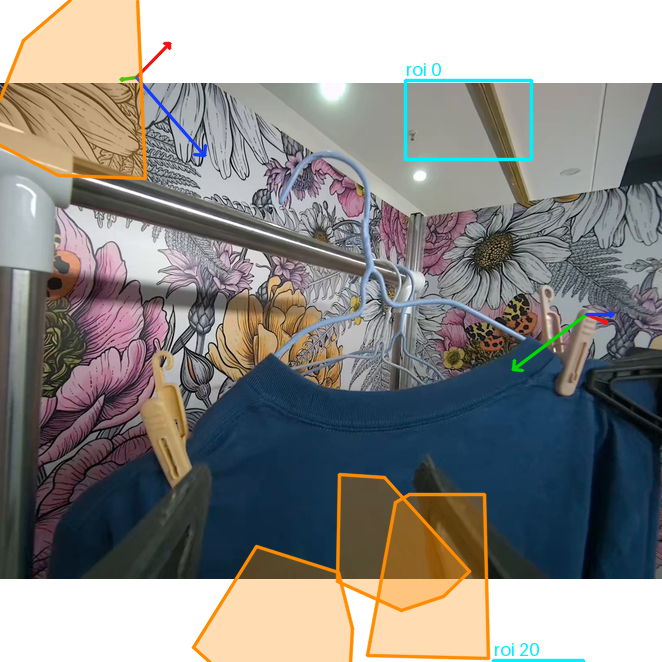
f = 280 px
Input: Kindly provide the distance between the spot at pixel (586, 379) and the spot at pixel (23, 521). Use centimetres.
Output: 34.6 centimeters
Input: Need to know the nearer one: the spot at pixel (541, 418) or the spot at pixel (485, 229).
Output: The spot at pixel (541, 418)
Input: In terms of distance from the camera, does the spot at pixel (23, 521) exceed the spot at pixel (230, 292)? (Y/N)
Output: N
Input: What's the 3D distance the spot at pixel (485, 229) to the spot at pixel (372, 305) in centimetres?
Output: 36.0 centimeters
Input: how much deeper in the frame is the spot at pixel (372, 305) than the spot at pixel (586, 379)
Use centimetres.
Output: 53.1 centimeters
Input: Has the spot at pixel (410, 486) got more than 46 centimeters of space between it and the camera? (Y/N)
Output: N
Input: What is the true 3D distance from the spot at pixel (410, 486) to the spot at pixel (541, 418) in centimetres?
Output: 11.0 centimeters
